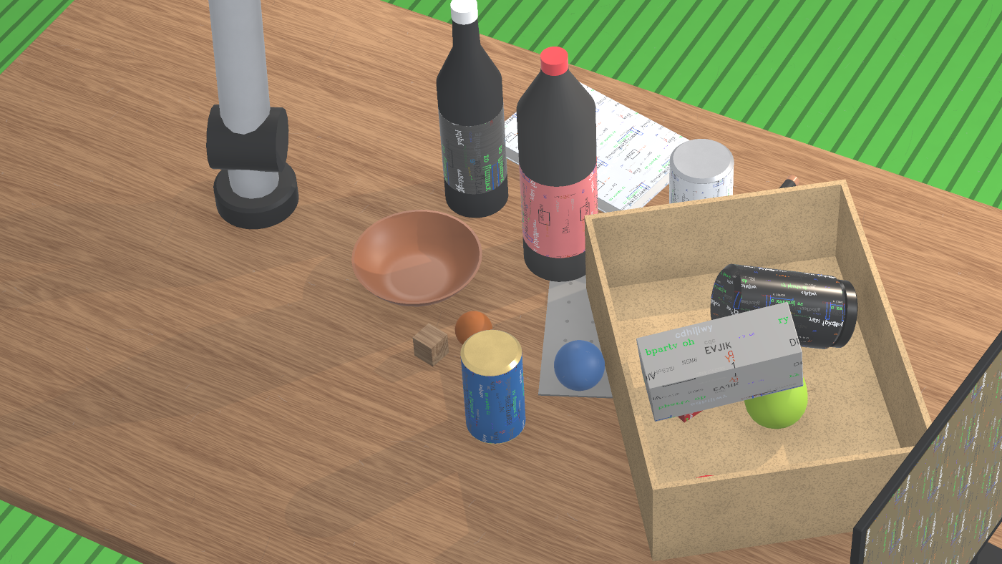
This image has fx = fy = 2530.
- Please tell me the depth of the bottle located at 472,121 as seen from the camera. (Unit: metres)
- About 2.91 metres.
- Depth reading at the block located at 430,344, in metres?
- Maybe 2.84 metres.
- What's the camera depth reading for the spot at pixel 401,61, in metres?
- Close to 3.22 metres.
